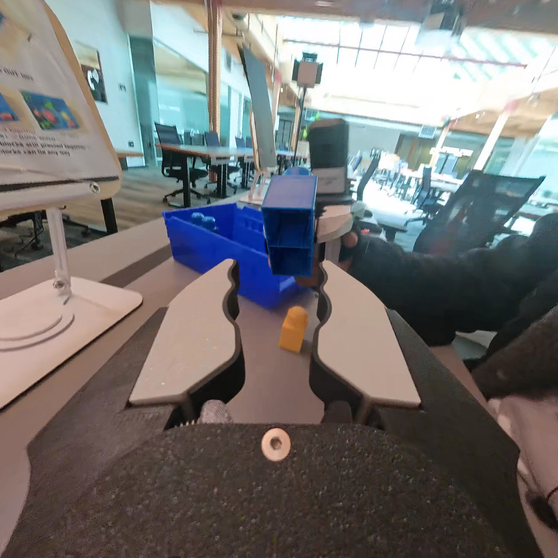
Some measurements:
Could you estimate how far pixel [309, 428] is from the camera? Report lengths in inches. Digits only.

2.0

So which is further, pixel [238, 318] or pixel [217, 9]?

pixel [217, 9]

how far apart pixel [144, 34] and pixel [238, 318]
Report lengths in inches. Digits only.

270.4

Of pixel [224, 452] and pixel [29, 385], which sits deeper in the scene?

pixel [29, 385]

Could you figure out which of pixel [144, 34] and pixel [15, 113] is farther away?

pixel [144, 34]

